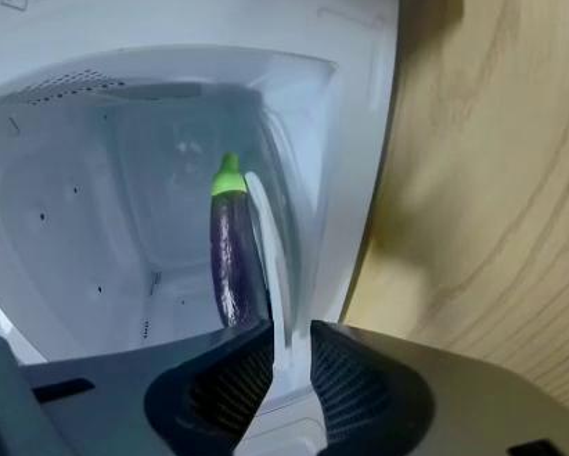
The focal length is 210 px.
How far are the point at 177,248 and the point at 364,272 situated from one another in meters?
0.303

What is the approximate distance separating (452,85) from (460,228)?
2.61 inches

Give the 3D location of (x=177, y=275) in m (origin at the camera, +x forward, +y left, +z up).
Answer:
(0.343, 0.187, -0.084)

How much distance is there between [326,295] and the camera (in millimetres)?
133

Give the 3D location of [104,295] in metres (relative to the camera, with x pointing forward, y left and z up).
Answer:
(0.205, 0.219, -0.085)

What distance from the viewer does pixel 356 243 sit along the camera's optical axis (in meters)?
0.117

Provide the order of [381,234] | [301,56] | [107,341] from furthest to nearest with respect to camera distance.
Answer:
[107,341] → [381,234] → [301,56]

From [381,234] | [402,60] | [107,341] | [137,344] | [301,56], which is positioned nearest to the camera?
[301,56]

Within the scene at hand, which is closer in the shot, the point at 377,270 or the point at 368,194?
the point at 368,194

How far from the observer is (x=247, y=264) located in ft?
0.438

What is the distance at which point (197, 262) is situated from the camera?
36.0cm

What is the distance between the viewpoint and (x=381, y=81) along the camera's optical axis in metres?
0.074

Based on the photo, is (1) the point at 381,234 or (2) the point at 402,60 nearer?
(2) the point at 402,60

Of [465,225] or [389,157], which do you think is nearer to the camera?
[465,225]

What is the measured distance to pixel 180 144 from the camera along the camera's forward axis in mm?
255

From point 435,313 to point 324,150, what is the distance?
0.351ft

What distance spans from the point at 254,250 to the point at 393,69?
12.6 cm

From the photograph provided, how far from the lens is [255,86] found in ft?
0.438

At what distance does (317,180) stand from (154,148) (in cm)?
25.5

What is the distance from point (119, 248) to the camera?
25.7 cm

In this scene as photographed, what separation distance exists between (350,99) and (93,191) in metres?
0.292

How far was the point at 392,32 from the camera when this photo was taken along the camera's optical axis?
0.064 m

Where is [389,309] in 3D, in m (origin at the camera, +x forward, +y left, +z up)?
(0.132, -0.072, -0.057)
